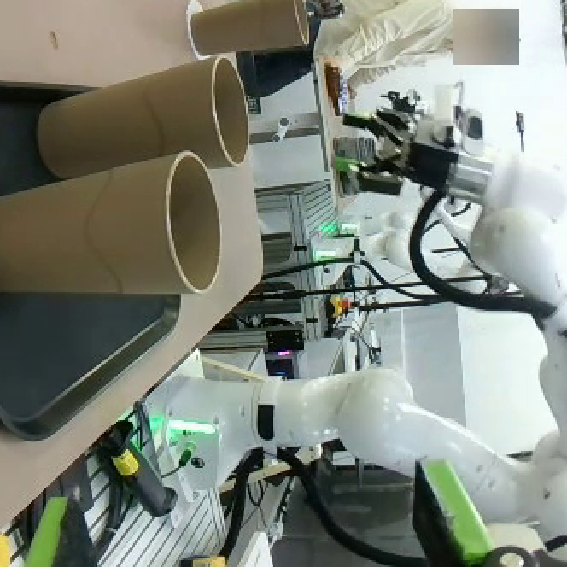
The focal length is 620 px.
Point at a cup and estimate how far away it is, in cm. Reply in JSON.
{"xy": [135, 227], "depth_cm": 33.5}
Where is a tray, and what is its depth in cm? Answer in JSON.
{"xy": [48, 352], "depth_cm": 48.2}
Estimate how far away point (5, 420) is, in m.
0.40
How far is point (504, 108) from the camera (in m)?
3.30
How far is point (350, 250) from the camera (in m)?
2.75
